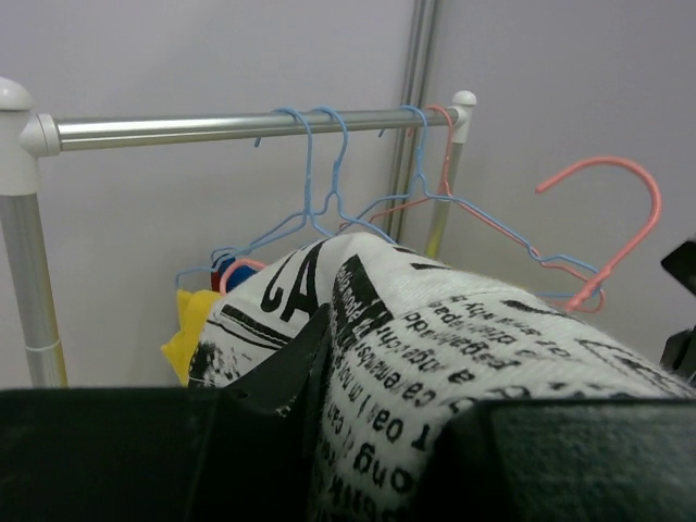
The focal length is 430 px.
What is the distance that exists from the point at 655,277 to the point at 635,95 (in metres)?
0.232

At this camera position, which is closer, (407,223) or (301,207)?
(301,207)

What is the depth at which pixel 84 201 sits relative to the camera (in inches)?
19.04

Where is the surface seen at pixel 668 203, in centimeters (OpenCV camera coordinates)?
(38.6, -7.1, 51.6)

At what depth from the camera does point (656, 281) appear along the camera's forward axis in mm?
549

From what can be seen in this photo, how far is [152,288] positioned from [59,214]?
153 mm

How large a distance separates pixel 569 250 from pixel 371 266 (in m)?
0.603

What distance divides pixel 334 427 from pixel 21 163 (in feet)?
0.905

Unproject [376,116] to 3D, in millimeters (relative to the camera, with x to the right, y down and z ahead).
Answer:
(24, -150, 439)

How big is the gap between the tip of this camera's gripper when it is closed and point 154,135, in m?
0.230

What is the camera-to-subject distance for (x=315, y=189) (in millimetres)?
702

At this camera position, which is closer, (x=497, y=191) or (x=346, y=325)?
(x=346, y=325)

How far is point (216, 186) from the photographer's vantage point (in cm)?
58.5

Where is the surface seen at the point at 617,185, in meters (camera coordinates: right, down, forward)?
(0.346, -0.100, 0.553)

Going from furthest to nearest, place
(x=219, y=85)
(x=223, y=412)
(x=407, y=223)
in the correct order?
1. (x=407, y=223)
2. (x=219, y=85)
3. (x=223, y=412)

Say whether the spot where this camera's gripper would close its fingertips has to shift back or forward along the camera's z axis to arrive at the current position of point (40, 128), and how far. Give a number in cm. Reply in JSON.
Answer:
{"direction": "forward", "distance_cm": 9.7}

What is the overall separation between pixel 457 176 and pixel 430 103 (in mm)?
136

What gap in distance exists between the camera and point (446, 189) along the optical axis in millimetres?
561

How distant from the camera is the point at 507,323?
0.069 metres

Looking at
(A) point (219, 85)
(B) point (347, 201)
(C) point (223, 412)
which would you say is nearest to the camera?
(C) point (223, 412)

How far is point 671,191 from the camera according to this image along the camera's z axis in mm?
509

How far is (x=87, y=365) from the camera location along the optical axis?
1.866ft

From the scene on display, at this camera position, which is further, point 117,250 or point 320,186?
point 320,186

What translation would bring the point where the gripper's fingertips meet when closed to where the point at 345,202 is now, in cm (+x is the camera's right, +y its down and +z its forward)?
(-1.6, -12.5, 61.3)

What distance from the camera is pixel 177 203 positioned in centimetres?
55.9

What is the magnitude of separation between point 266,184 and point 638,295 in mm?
545

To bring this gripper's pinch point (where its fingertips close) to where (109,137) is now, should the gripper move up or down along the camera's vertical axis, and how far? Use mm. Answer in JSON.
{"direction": "up", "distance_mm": 101}
